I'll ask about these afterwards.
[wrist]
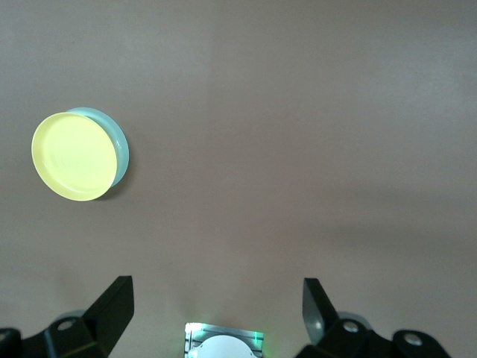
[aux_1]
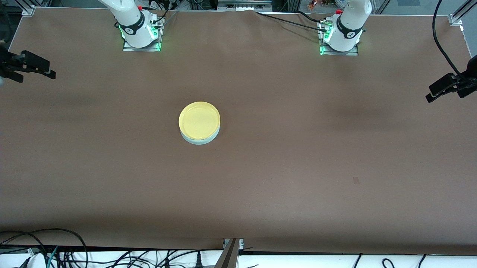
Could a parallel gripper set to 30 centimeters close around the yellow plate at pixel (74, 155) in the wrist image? Yes
